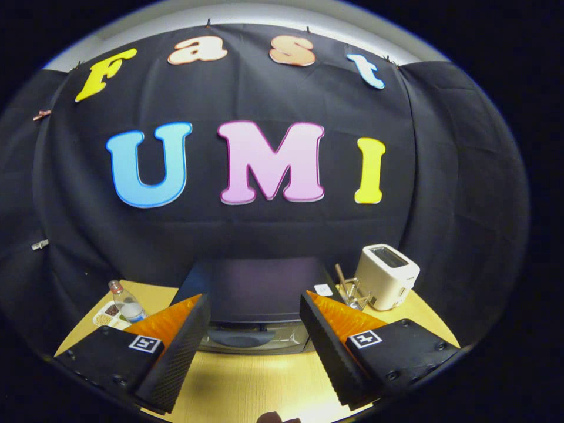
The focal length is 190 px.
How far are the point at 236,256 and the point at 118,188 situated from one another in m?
0.513

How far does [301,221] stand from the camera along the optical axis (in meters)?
0.678

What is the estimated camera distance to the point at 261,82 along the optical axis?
53.5cm

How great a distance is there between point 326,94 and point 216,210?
64.7cm

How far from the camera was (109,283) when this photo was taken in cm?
25.0

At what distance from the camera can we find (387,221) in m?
0.795

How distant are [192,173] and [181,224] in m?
0.202

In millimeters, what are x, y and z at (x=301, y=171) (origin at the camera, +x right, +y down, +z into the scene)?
(67, -155, 637)

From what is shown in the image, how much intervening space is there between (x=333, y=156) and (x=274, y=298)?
1.847 feet

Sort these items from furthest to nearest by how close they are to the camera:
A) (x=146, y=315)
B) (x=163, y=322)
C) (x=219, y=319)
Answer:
(x=146, y=315), (x=219, y=319), (x=163, y=322)

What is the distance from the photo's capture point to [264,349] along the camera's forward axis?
303 millimetres

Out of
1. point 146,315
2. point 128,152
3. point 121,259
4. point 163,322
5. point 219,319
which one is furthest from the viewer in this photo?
point 121,259

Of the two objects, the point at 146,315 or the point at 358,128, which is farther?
the point at 358,128

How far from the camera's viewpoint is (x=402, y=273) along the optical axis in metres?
0.424

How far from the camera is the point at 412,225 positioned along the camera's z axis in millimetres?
825

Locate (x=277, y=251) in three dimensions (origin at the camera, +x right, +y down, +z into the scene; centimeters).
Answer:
(-1.6, 16.6, 68.2)

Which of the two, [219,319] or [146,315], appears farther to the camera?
[146,315]

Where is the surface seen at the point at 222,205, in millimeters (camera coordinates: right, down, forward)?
(-191, -24, 600)

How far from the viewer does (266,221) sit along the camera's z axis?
648 mm

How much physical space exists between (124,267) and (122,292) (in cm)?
42.0

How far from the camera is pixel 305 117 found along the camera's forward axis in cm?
60.1

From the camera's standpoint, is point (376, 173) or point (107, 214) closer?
point (107, 214)

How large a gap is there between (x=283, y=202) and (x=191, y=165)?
1.090ft
